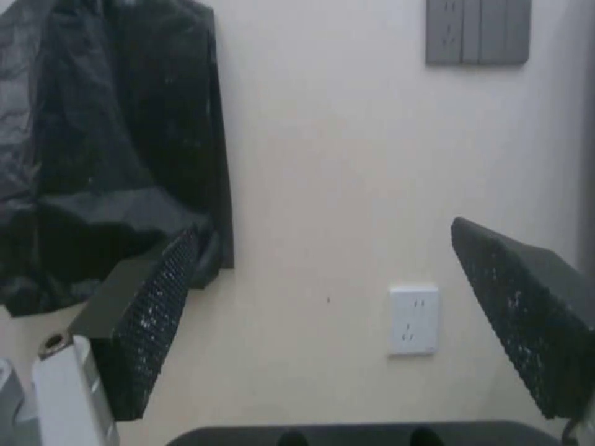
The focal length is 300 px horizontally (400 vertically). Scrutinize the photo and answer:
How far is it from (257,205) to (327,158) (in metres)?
0.124

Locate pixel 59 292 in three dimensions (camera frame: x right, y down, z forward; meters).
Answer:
(-0.321, 0.069, 0.399)

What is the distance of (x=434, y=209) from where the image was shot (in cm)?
49.4

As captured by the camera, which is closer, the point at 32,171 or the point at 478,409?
the point at 32,171

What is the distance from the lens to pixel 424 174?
1.600ft

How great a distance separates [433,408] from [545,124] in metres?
0.408

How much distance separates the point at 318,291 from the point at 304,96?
0.234 meters

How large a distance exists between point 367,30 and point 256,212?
10.78 inches

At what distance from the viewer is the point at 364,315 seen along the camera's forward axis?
50.5cm

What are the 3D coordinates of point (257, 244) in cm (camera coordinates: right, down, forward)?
(-6.7, 2.5, 48.1)

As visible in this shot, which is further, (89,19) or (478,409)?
(478,409)

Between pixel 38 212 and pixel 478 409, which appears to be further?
pixel 478 409

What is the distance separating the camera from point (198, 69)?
40.8cm

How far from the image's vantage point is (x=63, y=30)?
0.378m

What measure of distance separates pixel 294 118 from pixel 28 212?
367 millimetres

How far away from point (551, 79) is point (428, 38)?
0.219 metres

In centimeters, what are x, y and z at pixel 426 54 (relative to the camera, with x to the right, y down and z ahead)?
(19.9, -19.9, 47.2)

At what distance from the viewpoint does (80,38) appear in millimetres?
382

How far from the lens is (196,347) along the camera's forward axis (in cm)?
49.2

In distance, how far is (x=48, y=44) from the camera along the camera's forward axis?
1.228ft

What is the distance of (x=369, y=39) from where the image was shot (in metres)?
0.465
